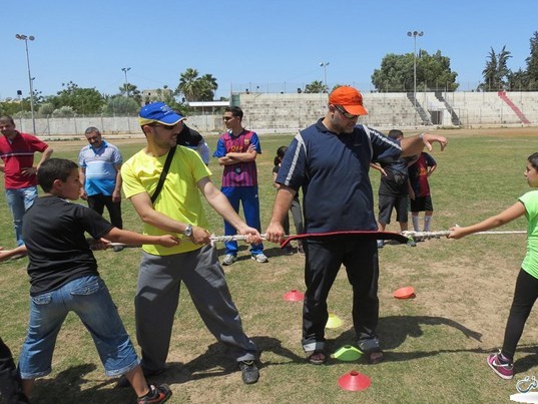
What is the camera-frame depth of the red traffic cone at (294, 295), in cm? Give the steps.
Opposite edges: (283, 295), (303, 295)
Actual size parallel to the image plane ~ 25.3 cm
Size in pixels = 303 - 283 = 20 px
Focal length ~ 440 px
Depth = focal length * actual size / size in pixels = 440 * 25.3 / 20 = 556.6 cm
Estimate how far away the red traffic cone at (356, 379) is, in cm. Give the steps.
Opposite edges: (337, 381), (371, 381)
Actual size parallel to the image plane ~ 27.2 cm
Size in pixels = 371 - 337 = 34 px
Depth = focal length * actual size / size in pixels = 440 * 27.2 / 34 = 352.0 cm
